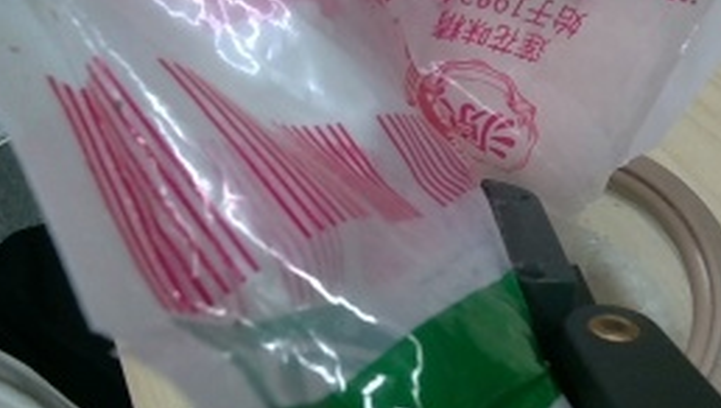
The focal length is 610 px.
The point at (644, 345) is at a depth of 7 cm.
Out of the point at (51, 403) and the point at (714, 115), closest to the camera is the point at (714, 115).
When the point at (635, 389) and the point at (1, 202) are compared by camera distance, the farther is the point at (1, 202).
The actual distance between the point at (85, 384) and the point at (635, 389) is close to 36 cm.
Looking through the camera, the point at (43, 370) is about 36 cm away.
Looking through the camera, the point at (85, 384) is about 36 cm away.
